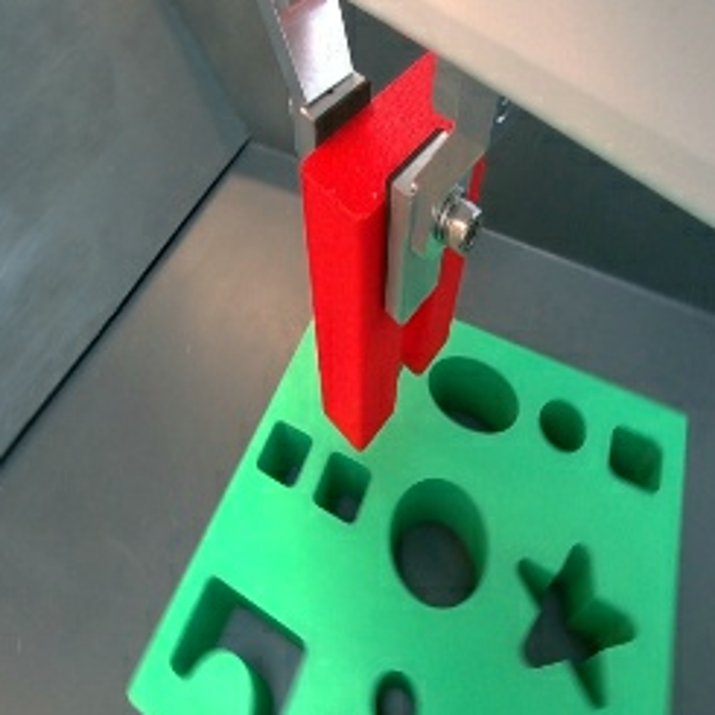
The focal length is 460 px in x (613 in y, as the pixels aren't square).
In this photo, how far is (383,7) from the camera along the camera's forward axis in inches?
3.47

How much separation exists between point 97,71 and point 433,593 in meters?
0.43

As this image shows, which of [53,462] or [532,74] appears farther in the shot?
[53,462]

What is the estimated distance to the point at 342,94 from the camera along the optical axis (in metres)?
0.12

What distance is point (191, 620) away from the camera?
23.7 centimetres

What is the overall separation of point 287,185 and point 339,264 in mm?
352

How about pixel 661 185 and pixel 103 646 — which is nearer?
pixel 661 185

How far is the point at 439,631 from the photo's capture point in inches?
8.82

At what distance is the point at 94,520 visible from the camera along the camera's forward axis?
0.31 meters

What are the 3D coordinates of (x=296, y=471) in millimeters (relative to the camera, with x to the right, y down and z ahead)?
(-42, 58, 309)

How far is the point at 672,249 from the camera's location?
0.34 m

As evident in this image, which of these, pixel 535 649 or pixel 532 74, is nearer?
pixel 532 74

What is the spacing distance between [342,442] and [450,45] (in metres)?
0.21

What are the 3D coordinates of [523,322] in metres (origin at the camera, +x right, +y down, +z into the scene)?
(0.131, -0.021, 0.362)

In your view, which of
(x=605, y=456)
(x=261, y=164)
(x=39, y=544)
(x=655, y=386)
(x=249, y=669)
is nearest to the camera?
(x=249, y=669)

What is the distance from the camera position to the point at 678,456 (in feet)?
0.83

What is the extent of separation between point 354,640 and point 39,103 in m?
0.41

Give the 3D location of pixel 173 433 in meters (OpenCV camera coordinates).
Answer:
(-0.138, 0.043, 0.339)

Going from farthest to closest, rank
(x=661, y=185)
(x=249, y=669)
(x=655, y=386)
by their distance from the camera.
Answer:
1. (x=655, y=386)
2. (x=249, y=669)
3. (x=661, y=185)

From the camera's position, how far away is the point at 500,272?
386mm

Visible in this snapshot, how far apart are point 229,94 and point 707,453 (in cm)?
48.1

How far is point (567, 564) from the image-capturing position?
10.00 inches

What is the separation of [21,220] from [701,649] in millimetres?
517
